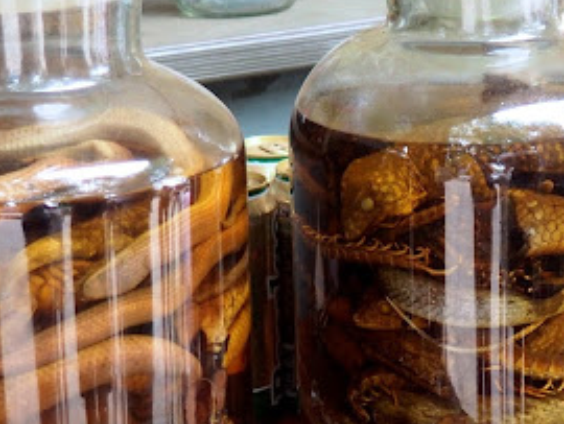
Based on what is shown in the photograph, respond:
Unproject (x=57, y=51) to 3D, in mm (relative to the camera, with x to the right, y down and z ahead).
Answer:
(-94, -67, 701)

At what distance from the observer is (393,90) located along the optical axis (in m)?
0.79

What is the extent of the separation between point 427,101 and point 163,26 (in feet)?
2.58

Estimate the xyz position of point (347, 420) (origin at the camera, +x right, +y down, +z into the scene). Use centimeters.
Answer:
(3, 10, 83)

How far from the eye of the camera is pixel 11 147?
68 centimetres

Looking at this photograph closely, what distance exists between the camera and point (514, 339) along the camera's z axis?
2.58 feet

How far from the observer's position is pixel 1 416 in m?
0.68

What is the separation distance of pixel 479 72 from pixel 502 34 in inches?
1.0

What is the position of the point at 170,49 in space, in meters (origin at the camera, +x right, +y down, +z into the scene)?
(-0.09, -0.14, 1.42)

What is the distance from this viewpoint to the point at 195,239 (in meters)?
0.71

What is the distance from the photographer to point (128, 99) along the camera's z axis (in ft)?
2.32

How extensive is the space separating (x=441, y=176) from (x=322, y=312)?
0.34 ft

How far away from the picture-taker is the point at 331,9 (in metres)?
1.59

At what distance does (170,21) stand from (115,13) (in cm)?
85

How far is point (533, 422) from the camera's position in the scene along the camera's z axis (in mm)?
806

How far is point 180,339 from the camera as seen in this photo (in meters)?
0.71

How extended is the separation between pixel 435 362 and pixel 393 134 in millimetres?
111

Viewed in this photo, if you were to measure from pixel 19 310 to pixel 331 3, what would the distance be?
3.28 feet
